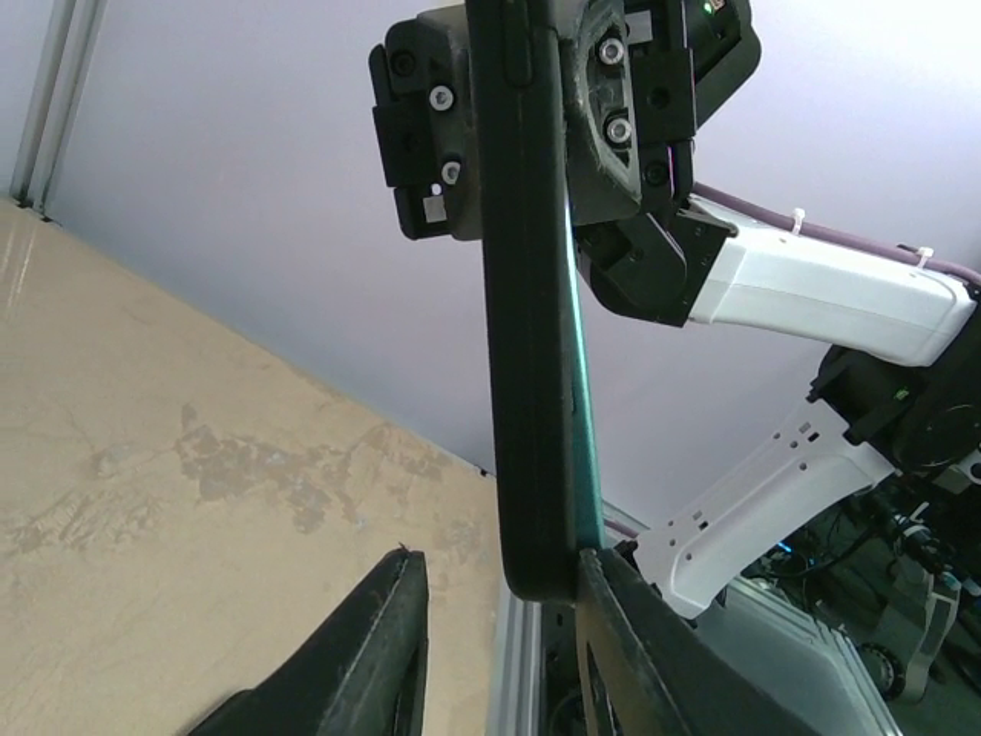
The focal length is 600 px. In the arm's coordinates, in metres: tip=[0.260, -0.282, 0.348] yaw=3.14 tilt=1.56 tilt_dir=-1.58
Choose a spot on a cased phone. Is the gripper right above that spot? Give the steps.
Cased phone: at (528, 308)
Going straight down, the gripper lands at: (500, 581)
Error right in the image ≈ -0.017 m, after correcting for the viewing angle (in raw pixels, the point is right of the landing spot)
Error up in the image ≈ 0.017 m
Image right, in the arm's axes = (cos(yaw), sin(yaw)) = (cos(3.14), sin(3.14)) = (-1.000, 0.002)
Image up, in the arm's axes = (-sin(yaw), cos(yaw)) = (-0.002, -1.000)
Move = error right × image right + error up × image up = -0.017 × (-1.000, 0.002) + 0.017 × (-0.002, -1.000) = (0.017, -0.017) m
Target = tip + move = (0.260, -0.282) + (0.017, -0.017) = (0.277, -0.299) m
Distance to move = √(0.017² + (-0.017)²) = 0.024 m
Lined up (within 0.02 m)? 0.024 ≥ 0.02, so no
